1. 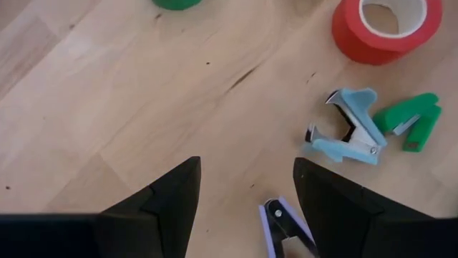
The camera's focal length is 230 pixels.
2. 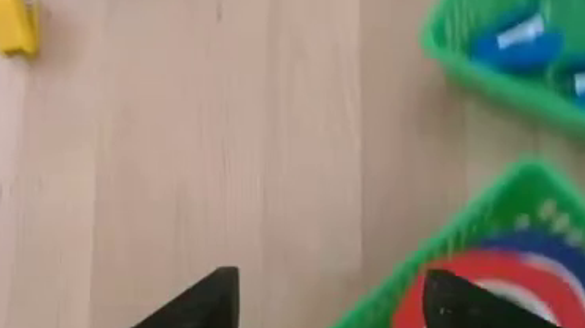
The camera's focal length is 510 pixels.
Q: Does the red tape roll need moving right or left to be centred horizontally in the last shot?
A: Left
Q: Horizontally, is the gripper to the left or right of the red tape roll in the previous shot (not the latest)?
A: Left
